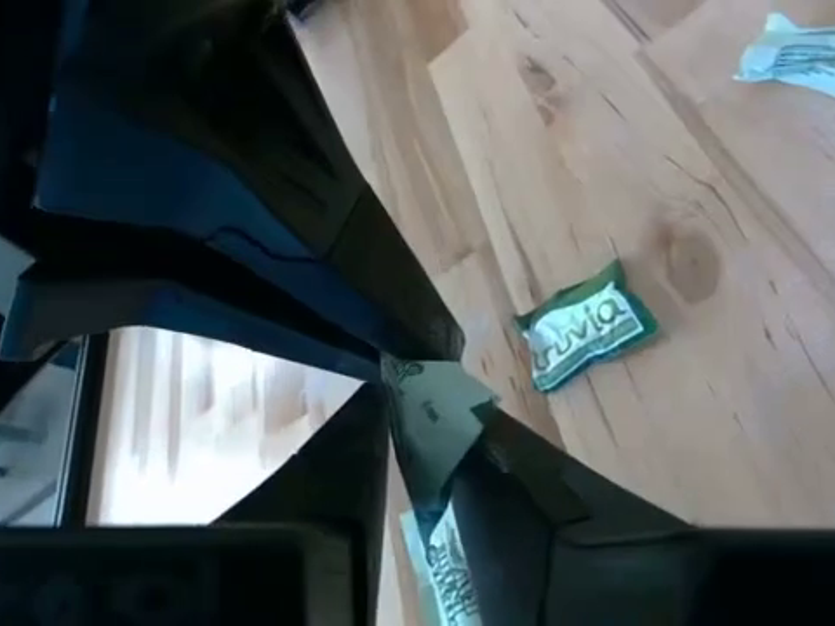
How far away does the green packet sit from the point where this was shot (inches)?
8.0 inches
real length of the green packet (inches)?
1.7 inches
